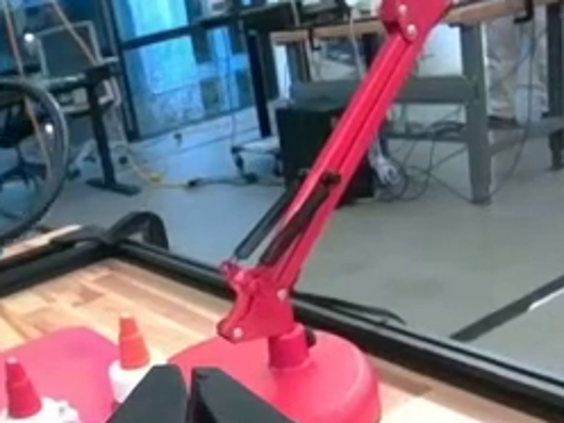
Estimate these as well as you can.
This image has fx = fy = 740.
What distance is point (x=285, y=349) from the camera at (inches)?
18.0 inches
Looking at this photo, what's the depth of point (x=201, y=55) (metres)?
4.840 metres
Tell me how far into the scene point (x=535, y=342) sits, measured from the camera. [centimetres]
217.4 centimetres
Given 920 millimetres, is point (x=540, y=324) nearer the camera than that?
no
